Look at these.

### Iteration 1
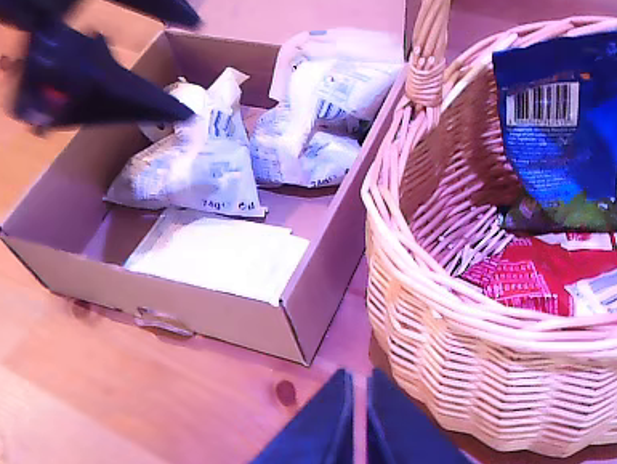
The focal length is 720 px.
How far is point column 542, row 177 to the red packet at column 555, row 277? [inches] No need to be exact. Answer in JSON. {"result_in": 2}
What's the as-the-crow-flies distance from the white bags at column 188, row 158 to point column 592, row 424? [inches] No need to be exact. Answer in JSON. {"result_in": 12}
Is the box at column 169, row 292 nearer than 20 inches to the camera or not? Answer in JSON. {"result": true}
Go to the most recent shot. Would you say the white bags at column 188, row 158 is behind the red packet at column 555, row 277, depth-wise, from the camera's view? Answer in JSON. {"result": true}
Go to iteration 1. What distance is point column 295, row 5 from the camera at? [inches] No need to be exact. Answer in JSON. {"result_in": 20}

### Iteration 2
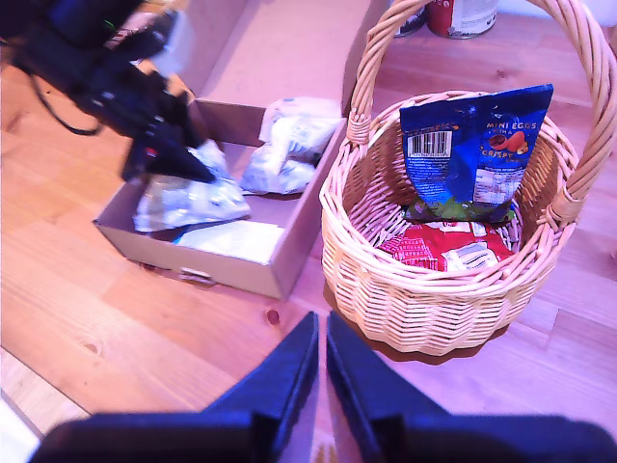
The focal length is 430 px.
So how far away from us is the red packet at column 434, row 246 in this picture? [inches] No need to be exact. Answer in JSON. {"result_in": 14}
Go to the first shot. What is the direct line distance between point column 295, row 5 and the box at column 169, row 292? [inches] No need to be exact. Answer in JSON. {"result_in": 9}
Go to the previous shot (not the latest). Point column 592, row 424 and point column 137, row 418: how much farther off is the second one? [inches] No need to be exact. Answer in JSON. {"result_in": 5}
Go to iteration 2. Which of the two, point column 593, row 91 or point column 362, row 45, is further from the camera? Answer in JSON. {"result": "point column 362, row 45"}
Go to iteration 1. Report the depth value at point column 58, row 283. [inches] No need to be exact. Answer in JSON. {"result_in": 19}
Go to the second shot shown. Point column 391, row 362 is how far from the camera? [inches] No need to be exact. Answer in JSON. {"result_in": 15}
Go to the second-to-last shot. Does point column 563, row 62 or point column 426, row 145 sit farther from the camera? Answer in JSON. {"result": "point column 426, row 145"}
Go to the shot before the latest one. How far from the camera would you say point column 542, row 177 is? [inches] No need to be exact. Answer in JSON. {"result_in": 15}
